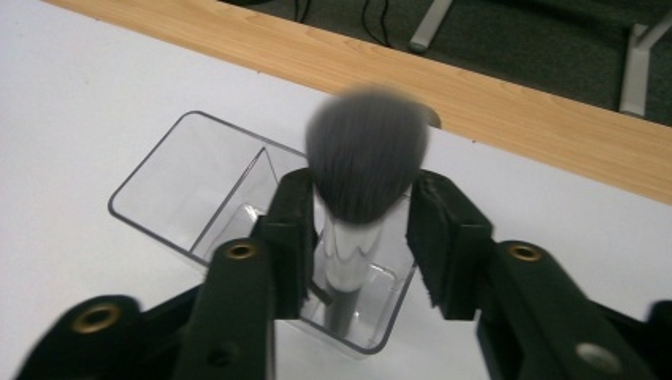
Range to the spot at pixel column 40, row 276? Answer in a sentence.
The spot at pixel column 40, row 276 has a depth from the camera of 9.2 inches.

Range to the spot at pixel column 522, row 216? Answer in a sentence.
The spot at pixel column 522, row 216 has a depth from the camera of 9.7 inches.

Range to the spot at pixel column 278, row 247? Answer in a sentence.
The spot at pixel column 278, row 247 has a depth from the camera of 3.0 inches.

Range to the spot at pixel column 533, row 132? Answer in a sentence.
The spot at pixel column 533, row 132 has a depth from the camera of 12.1 inches.

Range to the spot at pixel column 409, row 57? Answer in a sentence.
The spot at pixel column 409, row 57 has a depth from the camera of 13.9 inches.

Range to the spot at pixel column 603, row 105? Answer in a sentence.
The spot at pixel column 603, row 105 has a depth from the camera of 46.9 inches.

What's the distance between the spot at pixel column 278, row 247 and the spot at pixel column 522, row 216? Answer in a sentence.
The vector from the spot at pixel column 278, row 247 to the spot at pixel column 522, row 216 has a length of 8.8 inches.

